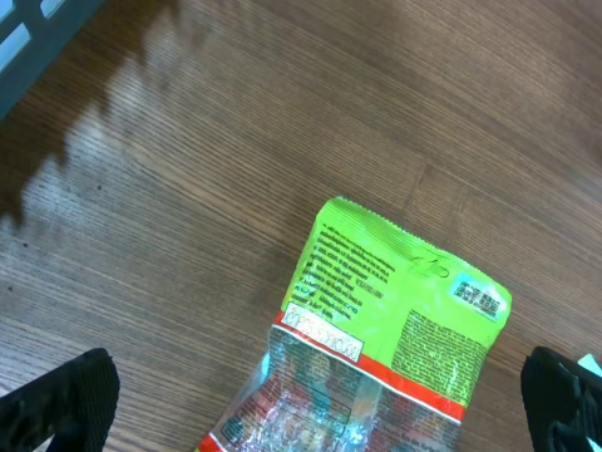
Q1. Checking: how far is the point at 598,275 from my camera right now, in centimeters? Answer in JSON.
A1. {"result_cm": 29.3}

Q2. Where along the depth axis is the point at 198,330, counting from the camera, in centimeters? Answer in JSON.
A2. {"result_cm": 22.2}

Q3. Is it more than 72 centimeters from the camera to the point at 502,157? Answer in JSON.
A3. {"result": false}

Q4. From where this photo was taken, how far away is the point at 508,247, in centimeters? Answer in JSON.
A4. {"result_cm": 27.8}

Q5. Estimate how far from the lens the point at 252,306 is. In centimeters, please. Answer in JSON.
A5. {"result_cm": 23.1}

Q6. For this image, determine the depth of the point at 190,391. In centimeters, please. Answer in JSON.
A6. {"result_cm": 21.6}

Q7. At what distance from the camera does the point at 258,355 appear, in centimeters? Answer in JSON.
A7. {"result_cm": 22.7}

